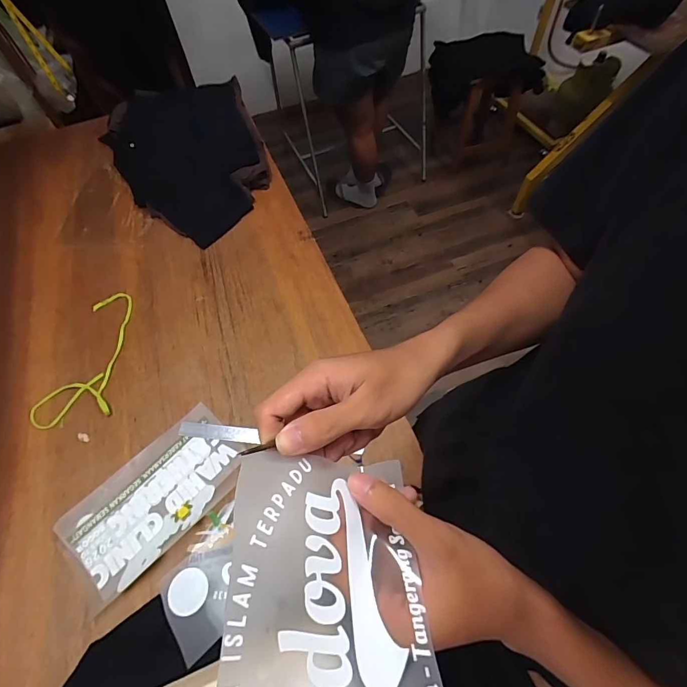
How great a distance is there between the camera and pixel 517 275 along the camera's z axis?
1.249ft

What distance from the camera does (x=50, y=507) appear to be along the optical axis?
26.29 inches

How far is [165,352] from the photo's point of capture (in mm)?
799

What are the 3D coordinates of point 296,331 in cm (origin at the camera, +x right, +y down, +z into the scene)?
(-9.9, -3.0, 81.5)

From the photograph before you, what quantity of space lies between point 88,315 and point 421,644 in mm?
892

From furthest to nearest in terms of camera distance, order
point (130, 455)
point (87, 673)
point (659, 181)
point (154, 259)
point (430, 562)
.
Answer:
point (154, 259) > point (130, 455) > point (87, 673) > point (659, 181) > point (430, 562)

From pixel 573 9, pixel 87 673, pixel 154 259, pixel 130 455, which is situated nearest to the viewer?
pixel 87 673

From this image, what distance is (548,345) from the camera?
355 mm

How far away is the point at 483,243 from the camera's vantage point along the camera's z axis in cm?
195.8

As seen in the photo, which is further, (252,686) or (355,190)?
(355,190)

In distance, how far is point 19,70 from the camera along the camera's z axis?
104.1cm

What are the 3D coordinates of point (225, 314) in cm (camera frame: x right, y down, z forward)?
(-25.1, -6.6, 83.2)

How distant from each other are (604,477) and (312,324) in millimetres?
581

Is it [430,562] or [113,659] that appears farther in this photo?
[113,659]

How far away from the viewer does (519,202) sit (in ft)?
6.22

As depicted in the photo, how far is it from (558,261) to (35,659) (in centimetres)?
84.9

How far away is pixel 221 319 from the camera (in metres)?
0.83

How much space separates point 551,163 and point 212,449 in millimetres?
1886

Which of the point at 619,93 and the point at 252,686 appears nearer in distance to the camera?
the point at 252,686

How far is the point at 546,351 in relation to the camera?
358mm

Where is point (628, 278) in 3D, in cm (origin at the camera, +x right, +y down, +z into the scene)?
(23.0, -5.5, 32.2)

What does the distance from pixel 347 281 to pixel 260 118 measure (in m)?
1.48

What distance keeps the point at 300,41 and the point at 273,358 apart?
1337mm
